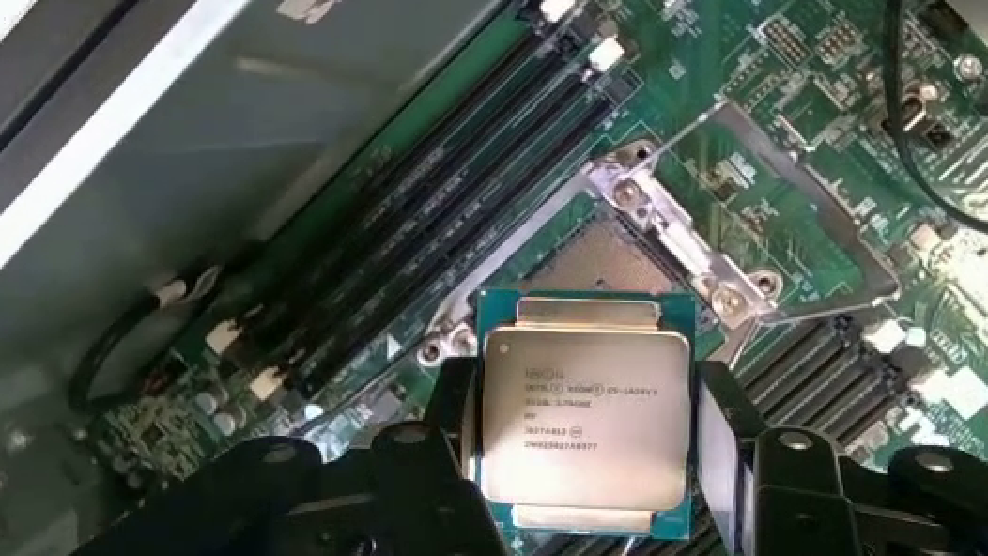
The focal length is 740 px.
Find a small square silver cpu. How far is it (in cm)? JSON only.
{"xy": [586, 408], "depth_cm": 13.6}
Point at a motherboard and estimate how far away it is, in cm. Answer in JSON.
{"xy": [669, 126], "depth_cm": 23.4}
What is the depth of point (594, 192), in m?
0.235
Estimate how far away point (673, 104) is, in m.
0.233
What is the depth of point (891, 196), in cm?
22.8
